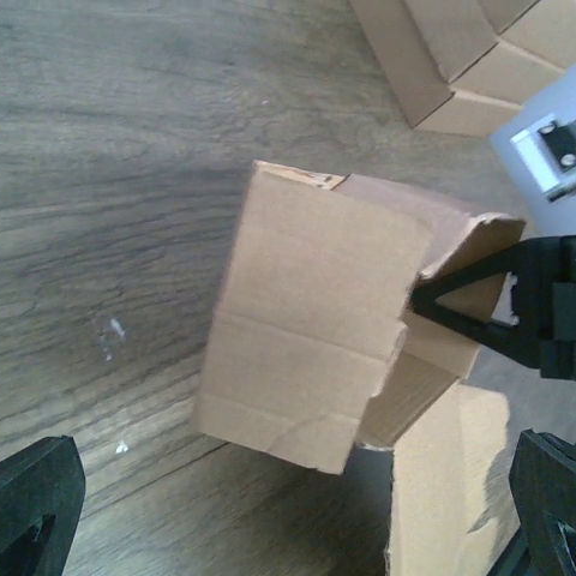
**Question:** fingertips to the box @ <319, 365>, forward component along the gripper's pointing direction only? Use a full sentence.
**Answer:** The forward offset of the box @ <319, 365> from the gripper's fingertips along the gripper's axis is 5.9 centimetres.

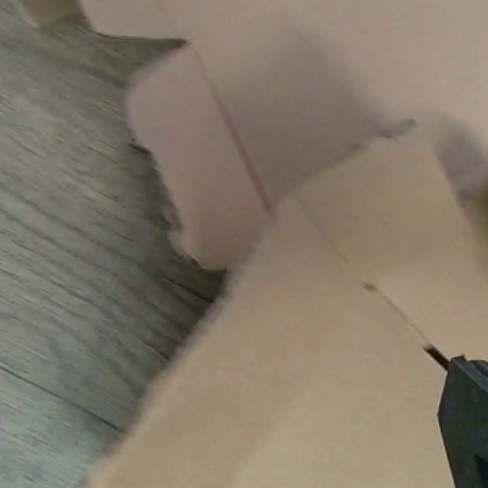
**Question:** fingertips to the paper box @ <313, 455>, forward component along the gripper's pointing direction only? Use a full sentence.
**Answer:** The forward offset of the paper box @ <313, 455> from the gripper's fingertips along the gripper's axis is 7.3 centimetres.

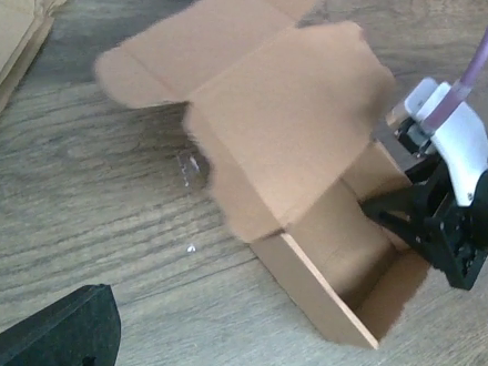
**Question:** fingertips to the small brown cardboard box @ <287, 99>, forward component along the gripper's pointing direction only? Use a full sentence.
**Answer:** The forward offset of the small brown cardboard box @ <287, 99> from the gripper's fingertips along the gripper's axis is 20.4 centimetres.

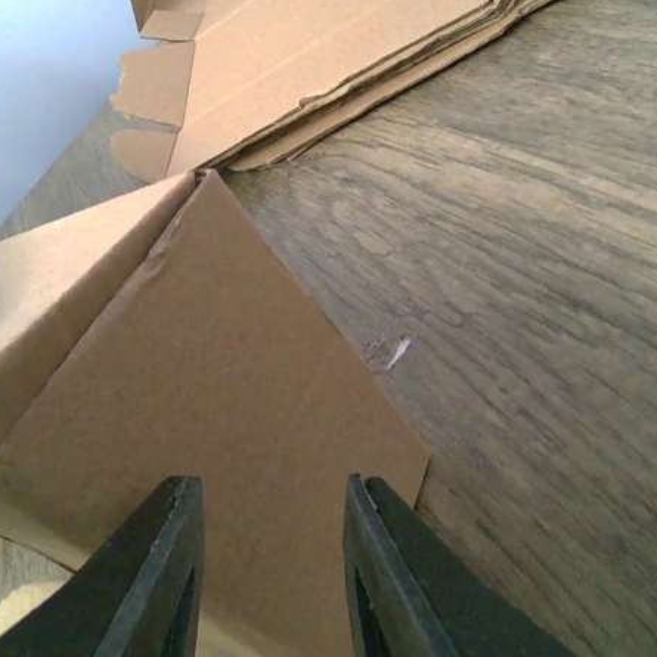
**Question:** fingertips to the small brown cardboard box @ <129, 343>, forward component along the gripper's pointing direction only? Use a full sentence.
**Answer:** The forward offset of the small brown cardboard box @ <129, 343> from the gripper's fingertips along the gripper's axis is 1.0 centimetres.

